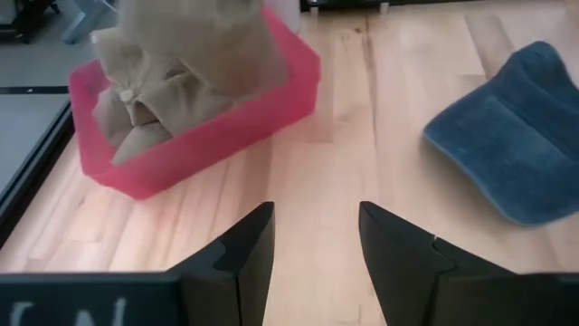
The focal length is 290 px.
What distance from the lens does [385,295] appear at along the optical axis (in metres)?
0.083

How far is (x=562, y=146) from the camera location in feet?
0.773

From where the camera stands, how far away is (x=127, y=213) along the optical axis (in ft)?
1.012

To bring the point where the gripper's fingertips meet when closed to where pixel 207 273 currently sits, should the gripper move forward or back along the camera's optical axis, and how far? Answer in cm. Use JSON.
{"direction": "back", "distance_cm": 5.1}

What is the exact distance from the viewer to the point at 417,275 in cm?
6.5

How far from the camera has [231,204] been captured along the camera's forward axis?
0.300 metres

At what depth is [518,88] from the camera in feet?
0.900

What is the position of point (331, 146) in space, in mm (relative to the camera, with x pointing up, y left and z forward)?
(22, -44, 324)

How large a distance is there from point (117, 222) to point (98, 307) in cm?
31.6

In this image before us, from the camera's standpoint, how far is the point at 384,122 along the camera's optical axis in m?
0.334

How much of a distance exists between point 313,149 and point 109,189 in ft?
0.767

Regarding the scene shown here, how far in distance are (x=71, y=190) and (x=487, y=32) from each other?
568 mm

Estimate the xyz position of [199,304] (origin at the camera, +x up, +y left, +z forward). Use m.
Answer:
(-0.020, 0.013, 0.041)

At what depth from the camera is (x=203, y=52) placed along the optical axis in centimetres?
26.5

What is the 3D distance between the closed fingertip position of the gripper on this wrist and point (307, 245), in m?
0.167

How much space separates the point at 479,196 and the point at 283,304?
0.206 metres

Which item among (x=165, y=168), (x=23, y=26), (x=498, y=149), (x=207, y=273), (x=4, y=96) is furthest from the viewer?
(x=23, y=26)

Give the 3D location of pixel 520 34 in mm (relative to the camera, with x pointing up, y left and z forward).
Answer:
(176, -307, 388)

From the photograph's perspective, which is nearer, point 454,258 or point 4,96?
point 454,258

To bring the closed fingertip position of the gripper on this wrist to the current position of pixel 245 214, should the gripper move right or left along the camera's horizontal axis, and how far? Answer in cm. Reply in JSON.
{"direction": "left", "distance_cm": 5.6}

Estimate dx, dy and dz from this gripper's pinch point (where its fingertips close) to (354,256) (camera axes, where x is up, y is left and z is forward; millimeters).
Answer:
(-61, -45, 148)

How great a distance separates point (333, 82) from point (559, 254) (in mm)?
283

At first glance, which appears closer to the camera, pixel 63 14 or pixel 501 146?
pixel 501 146

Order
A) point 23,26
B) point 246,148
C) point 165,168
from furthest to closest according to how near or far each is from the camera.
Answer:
point 23,26 → point 246,148 → point 165,168

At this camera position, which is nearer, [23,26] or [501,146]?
[501,146]

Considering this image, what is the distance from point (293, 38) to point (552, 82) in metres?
0.259

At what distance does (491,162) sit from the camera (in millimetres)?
249
